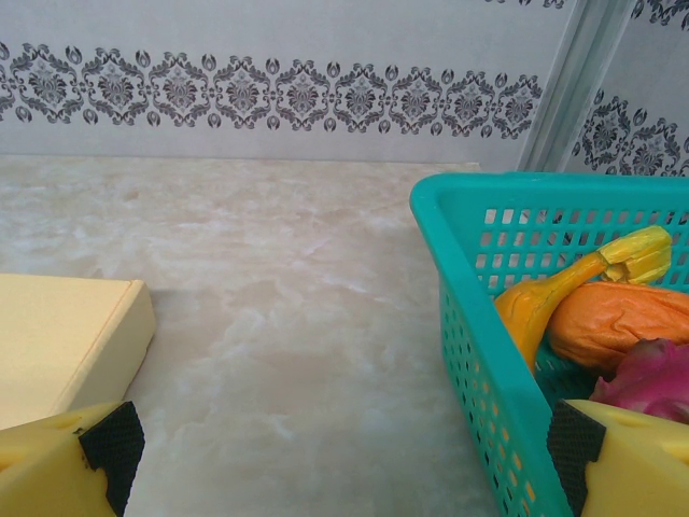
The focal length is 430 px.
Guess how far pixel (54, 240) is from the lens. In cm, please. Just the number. 32.2
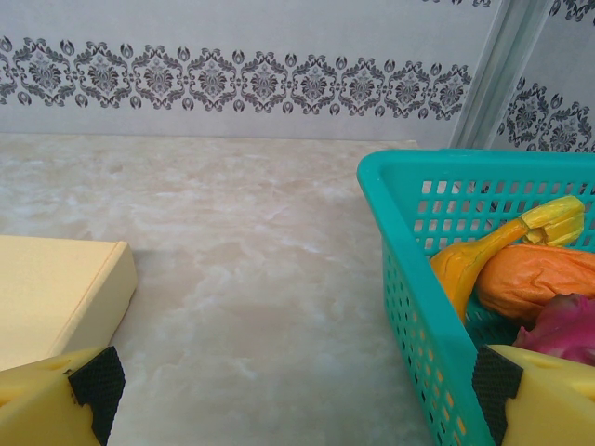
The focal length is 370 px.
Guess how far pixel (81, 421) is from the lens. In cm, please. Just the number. 7.8
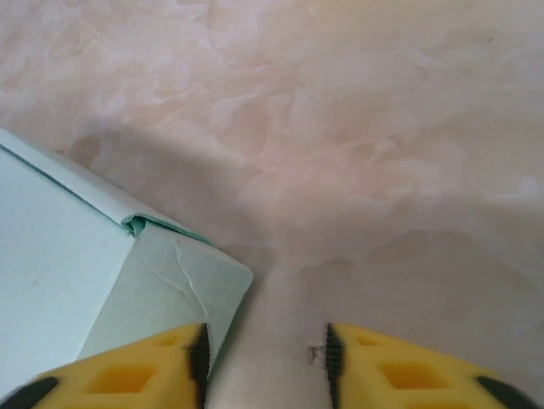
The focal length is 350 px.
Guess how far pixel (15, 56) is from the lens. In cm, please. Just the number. 25.2
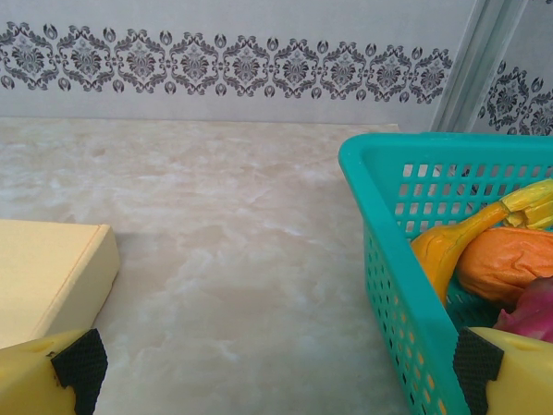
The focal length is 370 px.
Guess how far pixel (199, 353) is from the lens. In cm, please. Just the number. 21.5
